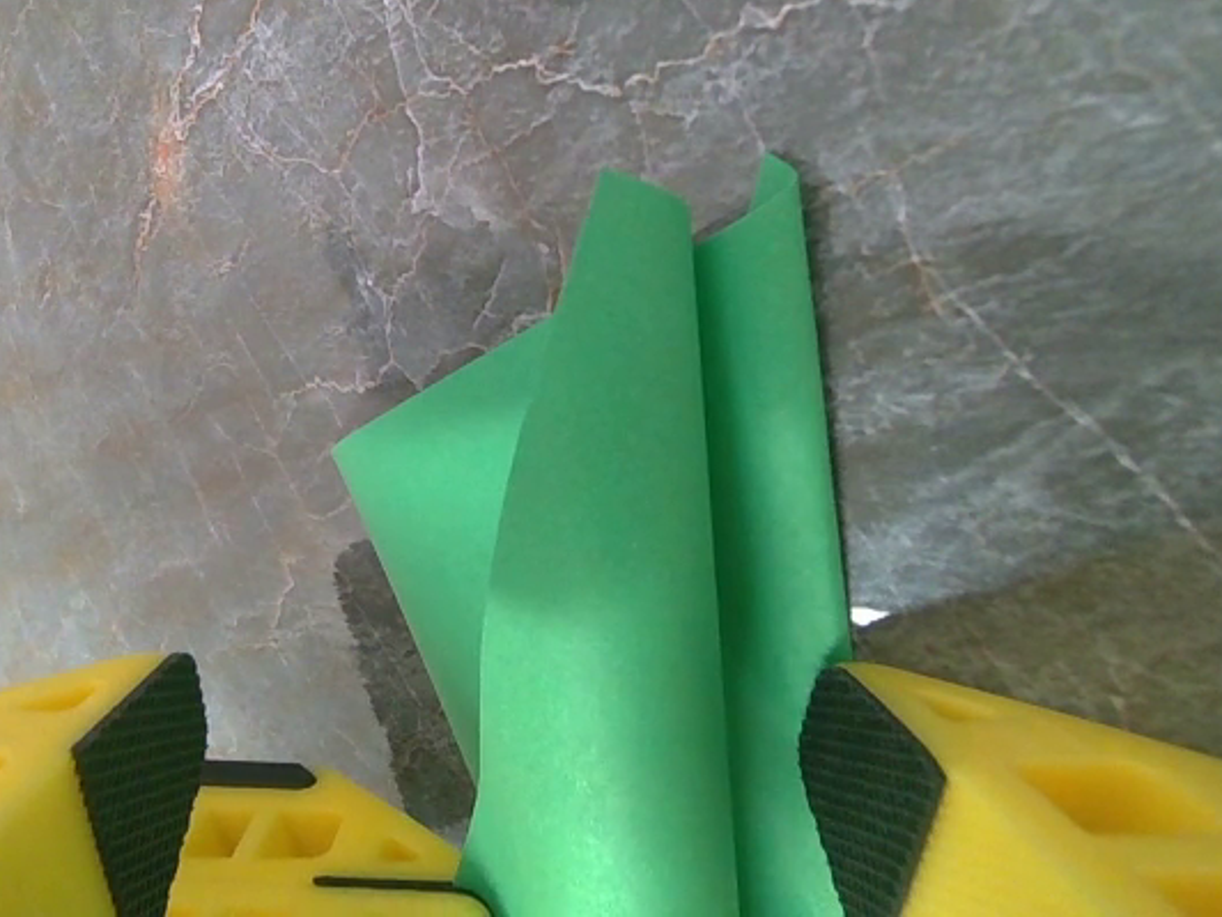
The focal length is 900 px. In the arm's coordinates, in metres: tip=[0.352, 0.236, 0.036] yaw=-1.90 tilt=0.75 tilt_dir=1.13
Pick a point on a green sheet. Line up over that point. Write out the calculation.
Green sheet: at (598, 513)
Where the gripper would land: (511, 695)
Error right in the picture ~ 0.008 m
Error up in the picture ~ 0.023 m
Picture right, in the arm's axes = (cos(yaw), sin(yaw)) = (cos(-1.90), sin(-1.90)) = (-0.323, -0.946)
Picture up, in the arm's axes = (-sin(yaw), cos(yaw)) = (0.946, -0.323)
Move = error right * picture right + error up * picture up = 0.008 * (-0.323, -0.946) + 0.023 * (0.946, -0.323) = (0.019, -0.015) m
New position = tip + move = (0.352, 0.236) + (0.019, -0.015) = (0.371, 0.221) m
Distance to move = sqrt(0.019**2 + (-0.015)**2) = 0.024 m
Lined up already (within 0.02 m)? 0.024 >= 0.02, so no
